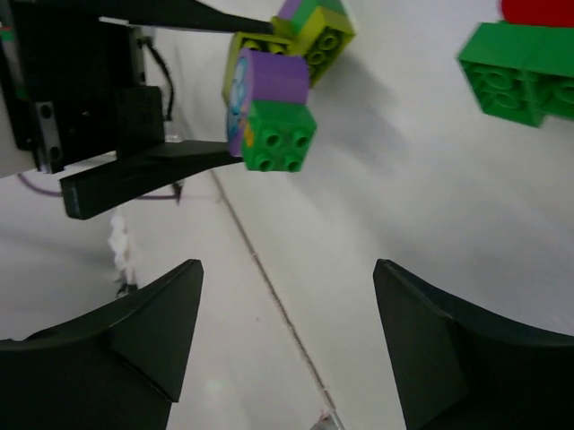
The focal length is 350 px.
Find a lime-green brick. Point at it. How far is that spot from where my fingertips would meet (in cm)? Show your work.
Where the fingertips would meet: pixel (286, 270), depth ≈ 14.9 cm
Lime-green brick: pixel (282, 129), depth ≈ 17.2 cm
Forward = object depth - fingertip depth = 17.2 - 14.9 = 2.3 cm
Right of the fingertips ≈ -0.3 cm
Down from the fingertips ≈ -6.5 cm
Total distance = √(forward² + right² + down²) = √(2.3² + (-0.3)² + (-6.5)²) = 6.9 cm
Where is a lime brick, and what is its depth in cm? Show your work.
Location: (327, 31)
Edge pixels: (302, 29), (336, 57)
Apparent span = √((336 - 302)² + (57 - 29)²) = 44 px
Actual span ≈ 3.5 cm
Distance = focal length × actual span / apparent span = 350 × 3.5 / 44 = 27.8 cm
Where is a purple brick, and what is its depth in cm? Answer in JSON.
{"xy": [265, 76], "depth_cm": 17.5}
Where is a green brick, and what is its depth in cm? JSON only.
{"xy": [301, 17], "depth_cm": 27.4}
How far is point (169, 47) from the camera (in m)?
0.641
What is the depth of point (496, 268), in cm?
19.2
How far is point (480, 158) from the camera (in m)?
0.197
